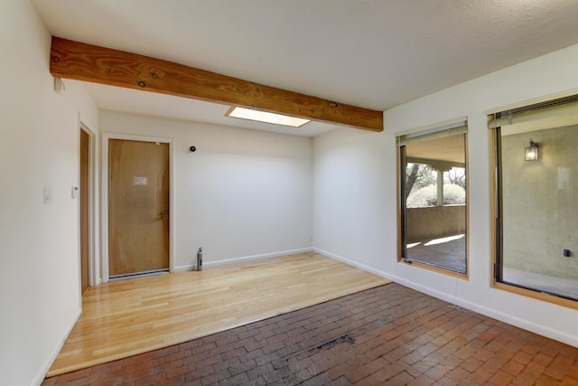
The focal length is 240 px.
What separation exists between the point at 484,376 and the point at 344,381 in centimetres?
106

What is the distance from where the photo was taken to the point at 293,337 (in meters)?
2.25

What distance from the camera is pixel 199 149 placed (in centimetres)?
425

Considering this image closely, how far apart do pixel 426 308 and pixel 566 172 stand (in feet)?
6.57

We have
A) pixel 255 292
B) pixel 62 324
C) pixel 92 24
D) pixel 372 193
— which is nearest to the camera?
pixel 92 24

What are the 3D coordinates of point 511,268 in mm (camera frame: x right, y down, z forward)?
(2462, 839, 2648)

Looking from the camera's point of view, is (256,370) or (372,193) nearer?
(256,370)

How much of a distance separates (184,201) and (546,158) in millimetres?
4967

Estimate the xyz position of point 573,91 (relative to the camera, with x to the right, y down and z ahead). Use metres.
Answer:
(2.49, -0.89, 2.10)

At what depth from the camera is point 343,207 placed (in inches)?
183

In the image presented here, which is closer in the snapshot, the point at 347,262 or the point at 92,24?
the point at 92,24

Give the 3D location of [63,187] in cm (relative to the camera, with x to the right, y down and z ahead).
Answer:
(-210, -5, 223)

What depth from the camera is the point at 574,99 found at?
7.00 feet

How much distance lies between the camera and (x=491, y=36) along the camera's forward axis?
1956 mm

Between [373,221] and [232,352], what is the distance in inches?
112

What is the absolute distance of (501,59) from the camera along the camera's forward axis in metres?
2.30

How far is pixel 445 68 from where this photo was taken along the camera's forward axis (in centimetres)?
247

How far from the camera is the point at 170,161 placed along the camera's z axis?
4.04 metres

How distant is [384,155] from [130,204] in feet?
13.6

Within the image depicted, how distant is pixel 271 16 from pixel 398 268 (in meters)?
3.50

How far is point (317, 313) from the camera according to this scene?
2707mm

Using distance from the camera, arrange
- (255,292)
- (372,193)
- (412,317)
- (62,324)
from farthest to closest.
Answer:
(372,193), (255,292), (412,317), (62,324)

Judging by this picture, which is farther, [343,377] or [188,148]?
[188,148]
